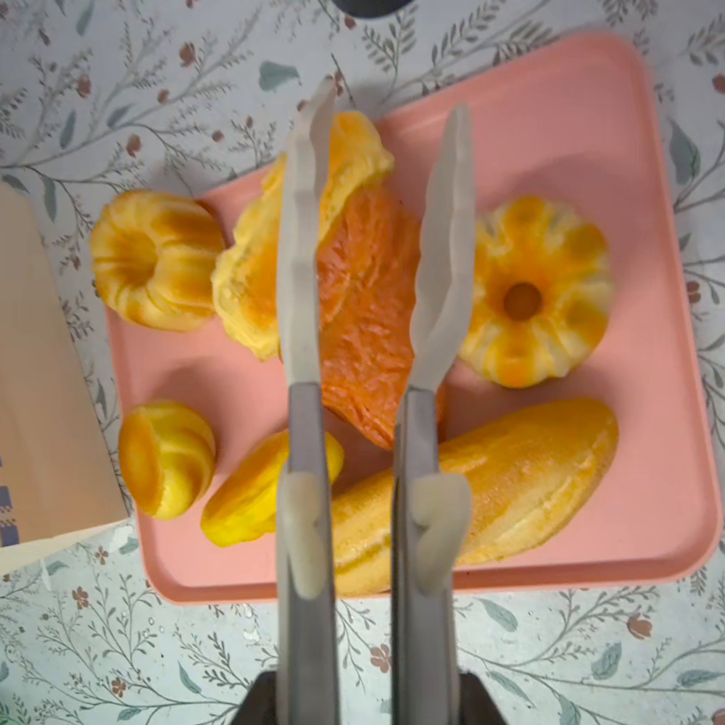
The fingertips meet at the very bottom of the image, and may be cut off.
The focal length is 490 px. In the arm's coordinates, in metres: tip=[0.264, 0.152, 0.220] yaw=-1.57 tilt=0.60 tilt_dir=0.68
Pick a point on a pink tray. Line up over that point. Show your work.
Pink tray: at (565, 125)
Where the gripper would land: (365, 701)
Offset right in the picture ≈ 0.034 m
Offset up in the picture ≈ 0.199 m
Picture right, in the arm's axes = (cos(yaw), sin(yaw)) = (cos(-1.57), sin(-1.57)) = (0.001, -1.000)
Picture up, in the arm's axes = (-sin(yaw), cos(yaw)) = (1.000, 0.001)
Move = offset right × picture right + offset up × picture up = 0.034 × (0.001, -1.000) + 0.199 × (1.000, 0.001) = (0.199, -0.034) m
Goal = tip + move = (0.264, 0.152) + (0.199, -0.034) = (0.463, 0.118) m
Length of the move = √(0.199² + (-0.034)²) = 0.202 m
Lined up before moving (within 0.02 m)? 0.202 ≥ 0.02, so no
